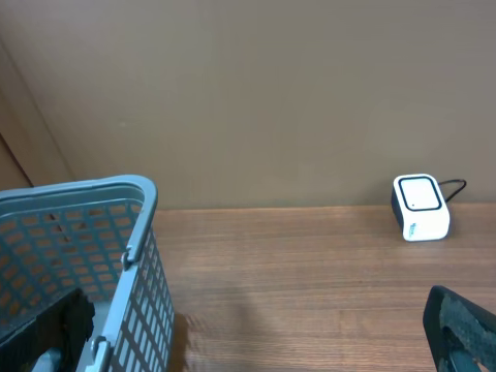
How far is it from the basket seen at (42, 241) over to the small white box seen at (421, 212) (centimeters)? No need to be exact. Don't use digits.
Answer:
Sixty-eight centimetres.
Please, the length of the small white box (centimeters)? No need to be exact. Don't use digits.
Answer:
Fourteen centimetres.
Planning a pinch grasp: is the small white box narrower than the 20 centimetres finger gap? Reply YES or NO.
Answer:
YES.
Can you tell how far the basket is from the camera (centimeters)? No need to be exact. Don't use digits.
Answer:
Fifty-three centimetres.
